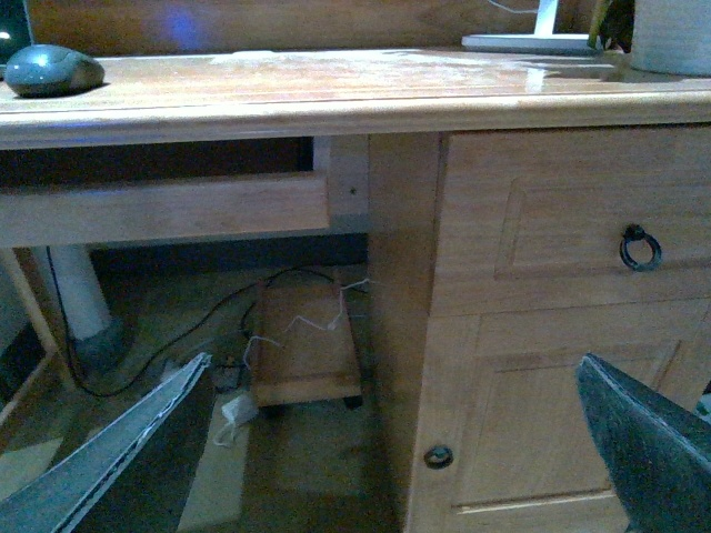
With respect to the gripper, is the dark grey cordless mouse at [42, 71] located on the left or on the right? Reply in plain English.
To bring the tool in line with the dark grey cordless mouse at [42, 71], nudge it left.
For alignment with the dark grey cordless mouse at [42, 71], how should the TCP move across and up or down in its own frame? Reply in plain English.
To line the gripper up with the dark grey cordless mouse at [42, 71] in its own frame, it should move 274 mm left and 31 mm up.
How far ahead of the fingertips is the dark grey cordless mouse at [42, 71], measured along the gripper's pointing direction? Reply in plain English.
For the fingertips to be even with the dark grey cordless mouse at [42, 71], the arm must advance 329 mm.
